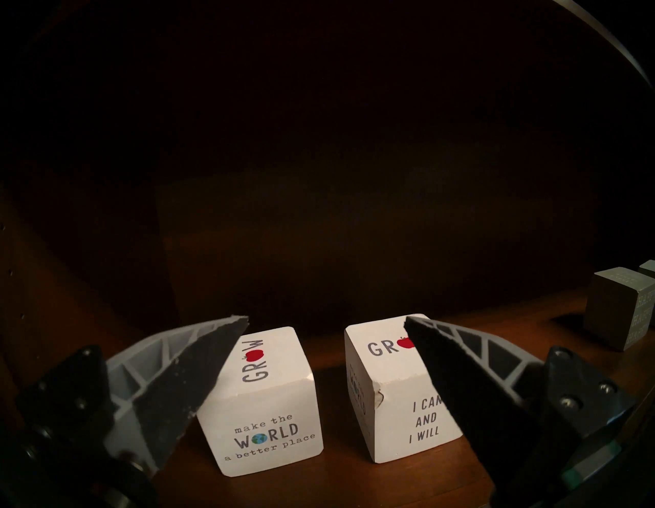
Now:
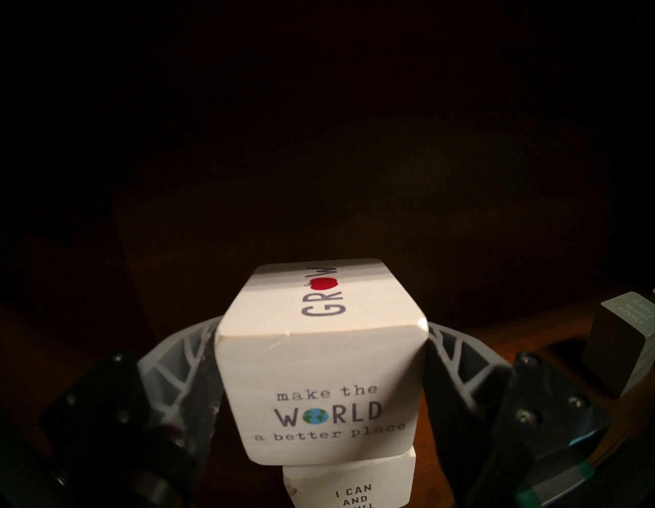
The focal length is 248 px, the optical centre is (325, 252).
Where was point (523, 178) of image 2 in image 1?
[520, 180]
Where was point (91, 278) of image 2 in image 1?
[133, 247]
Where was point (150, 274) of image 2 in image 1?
[186, 252]
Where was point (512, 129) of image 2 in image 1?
[510, 139]
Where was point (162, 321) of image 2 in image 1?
[192, 301]
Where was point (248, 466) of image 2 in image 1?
hidden
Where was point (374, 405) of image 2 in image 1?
moved
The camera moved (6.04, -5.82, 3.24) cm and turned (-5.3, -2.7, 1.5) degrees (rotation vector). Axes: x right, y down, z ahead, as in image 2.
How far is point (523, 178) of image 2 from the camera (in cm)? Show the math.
Same point in image 1: (520, 180)
Lens distortion: too large to triangulate
Depth by eye ≈ 31.5 cm
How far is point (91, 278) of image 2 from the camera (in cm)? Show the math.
Same point in image 1: (133, 247)
Lens distortion: too large to triangulate
Depth by eye ≈ 25.4 cm
